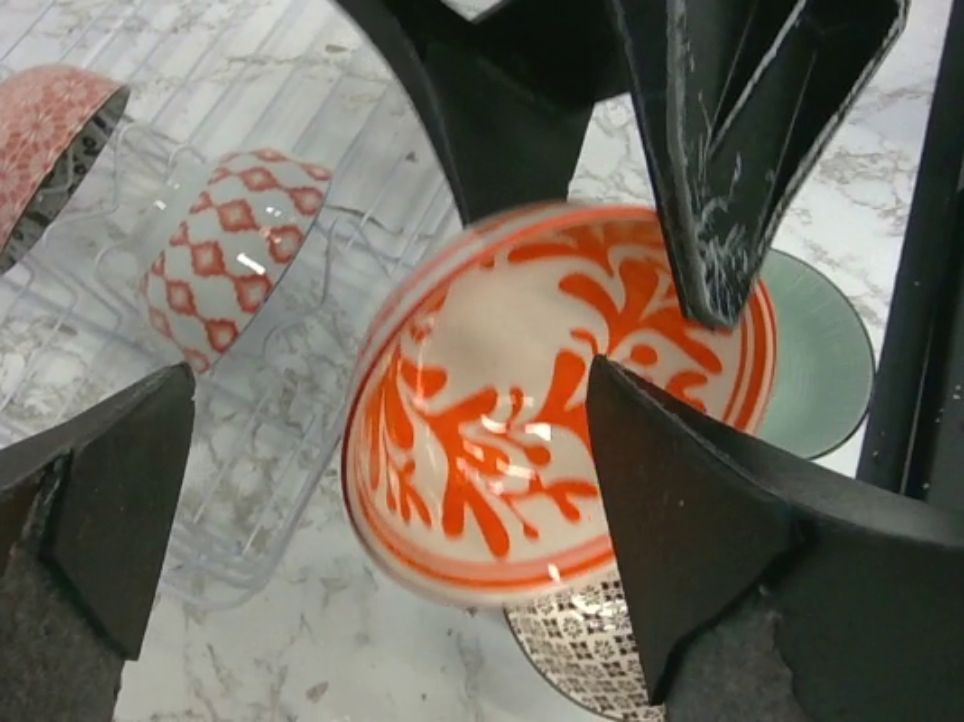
which way from the bowl near <215, 239> is the gripper in the image, left or right?
=> right
Does 200 millimeters of forward motion overshoot the bowl near <215, 239>, in terms of where the gripper's fingertips end up?
=> yes
